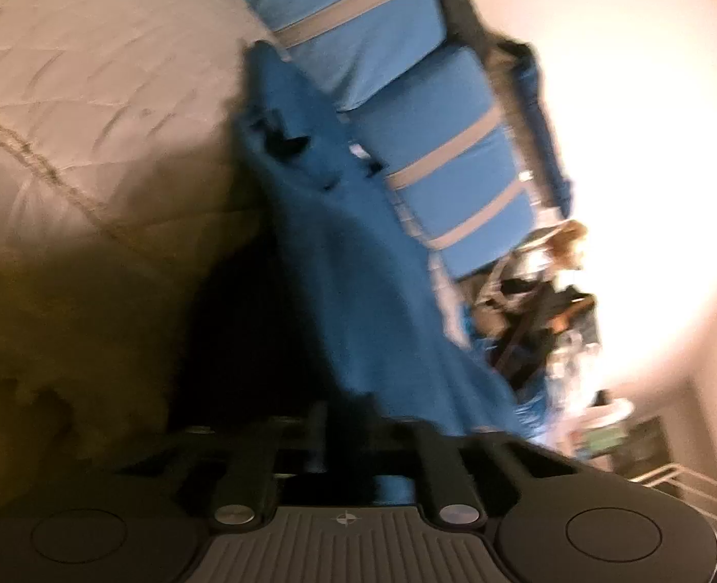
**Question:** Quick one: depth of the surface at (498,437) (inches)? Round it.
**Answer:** The surface at (498,437) sits about 3 in away.

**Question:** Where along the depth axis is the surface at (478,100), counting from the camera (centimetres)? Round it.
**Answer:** The surface at (478,100) sits about 74 cm away.

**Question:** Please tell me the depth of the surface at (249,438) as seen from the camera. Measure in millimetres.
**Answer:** Estimated at 85 mm.

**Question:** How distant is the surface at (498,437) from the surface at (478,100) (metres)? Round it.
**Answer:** Somewhere around 0.83 m.

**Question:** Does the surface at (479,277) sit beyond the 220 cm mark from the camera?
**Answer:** no

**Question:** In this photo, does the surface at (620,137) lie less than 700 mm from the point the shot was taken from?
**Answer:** no

